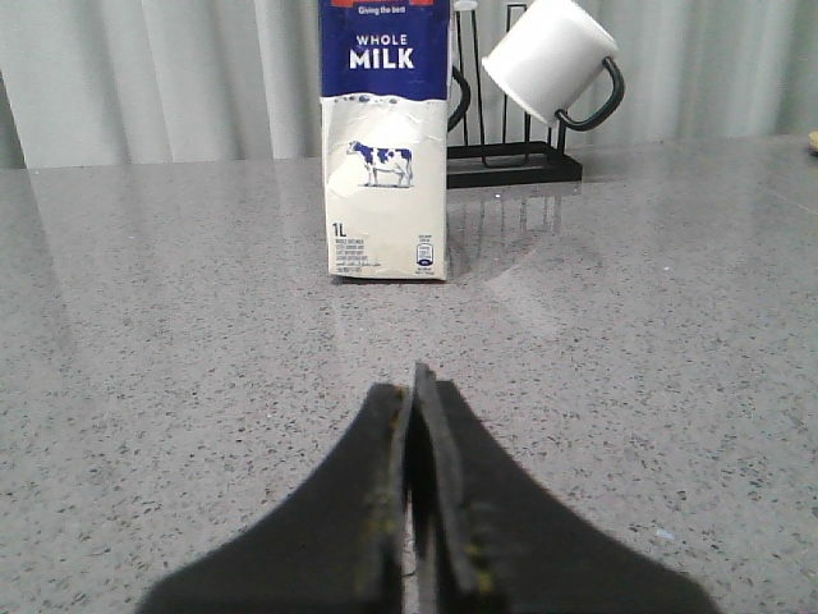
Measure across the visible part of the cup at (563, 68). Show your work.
True size ≈ 11.4 cm
Opposite edges: (514, 25), (612, 111)
Size in the image = sqrt((612 - 514)^2 + (111 - 25)^2) = 130 px
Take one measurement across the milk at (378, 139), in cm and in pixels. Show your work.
True size ≈ 7.1 cm
Opposite edges: (322, 139), (445, 139)
Size in the image = 445 - 322 = 123 px
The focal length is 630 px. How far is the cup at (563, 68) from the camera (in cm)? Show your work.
Distance from the camera = focal length * true size / size in the image = 630 * 11.4 / 130 = 55.2 cm
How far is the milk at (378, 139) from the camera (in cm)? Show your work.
Distance from the camera = focal length * true size / size in the image = 630 * 7.1 / 123 = 36.4 cm
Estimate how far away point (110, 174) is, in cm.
71.9
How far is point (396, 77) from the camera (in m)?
0.34
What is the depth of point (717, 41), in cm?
74.7
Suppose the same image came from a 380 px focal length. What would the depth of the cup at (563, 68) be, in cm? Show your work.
Distance from the camera = focal length * true size / size in the image = 380 * 11.4 / 130 = 33.3 cm
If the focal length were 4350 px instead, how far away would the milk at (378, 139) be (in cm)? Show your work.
Distance from the camera = focal length * true size / size in the image = 4350 * 7.1 / 123 = 251.1 cm
